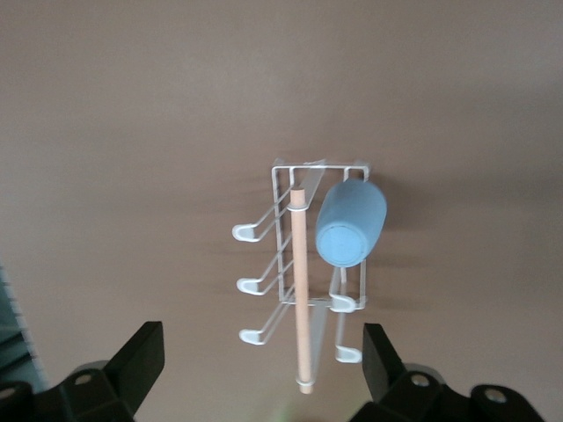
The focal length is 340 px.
| the cup_width | 69 mm. |
| the rod seen at x=299, y=281 distance from the cup seen at x=351, y=225 | 78 mm. |
